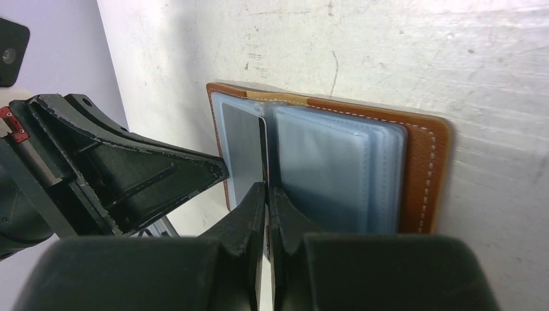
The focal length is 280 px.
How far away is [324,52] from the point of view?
0.368ft

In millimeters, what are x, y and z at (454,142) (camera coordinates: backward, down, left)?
(-81, -4, -53)

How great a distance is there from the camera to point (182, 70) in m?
0.244

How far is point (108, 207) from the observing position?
7.04 inches

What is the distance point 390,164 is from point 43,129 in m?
0.188

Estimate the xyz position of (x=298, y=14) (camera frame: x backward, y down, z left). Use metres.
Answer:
(-0.118, -0.059, -0.011)

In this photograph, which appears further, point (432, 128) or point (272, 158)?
point (272, 158)

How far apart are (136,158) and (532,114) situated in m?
0.193

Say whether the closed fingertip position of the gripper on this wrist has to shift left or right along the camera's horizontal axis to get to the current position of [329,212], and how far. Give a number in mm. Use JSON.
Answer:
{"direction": "right", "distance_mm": 28}

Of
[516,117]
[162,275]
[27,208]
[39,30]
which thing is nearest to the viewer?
[162,275]

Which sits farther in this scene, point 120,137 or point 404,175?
point 120,137

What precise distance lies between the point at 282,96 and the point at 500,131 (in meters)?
0.088

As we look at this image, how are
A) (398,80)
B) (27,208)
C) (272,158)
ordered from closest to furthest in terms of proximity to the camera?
(398,80) → (272,158) → (27,208)

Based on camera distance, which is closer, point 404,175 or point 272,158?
point 404,175

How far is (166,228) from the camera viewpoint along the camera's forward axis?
1.661 ft

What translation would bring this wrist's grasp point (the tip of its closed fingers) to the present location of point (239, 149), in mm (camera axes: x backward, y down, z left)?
(-26, -21, 18)

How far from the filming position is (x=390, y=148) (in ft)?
0.298

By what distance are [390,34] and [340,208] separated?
6.6 centimetres

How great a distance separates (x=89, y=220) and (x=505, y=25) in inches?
8.56

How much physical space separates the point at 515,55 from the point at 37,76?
0.663 m

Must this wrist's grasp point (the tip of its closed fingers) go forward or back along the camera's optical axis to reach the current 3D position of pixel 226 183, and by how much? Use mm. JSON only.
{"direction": "forward", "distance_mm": 62}

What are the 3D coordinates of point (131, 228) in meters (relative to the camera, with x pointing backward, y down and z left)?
(-0.188, 0.049, 0.095)

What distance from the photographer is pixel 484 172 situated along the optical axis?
0.077 meters

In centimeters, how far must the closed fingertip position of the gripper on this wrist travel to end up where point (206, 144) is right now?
11.4

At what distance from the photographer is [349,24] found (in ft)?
0.325

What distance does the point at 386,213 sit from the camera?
10.0 centimetres

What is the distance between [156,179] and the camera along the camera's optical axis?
0.191 meters
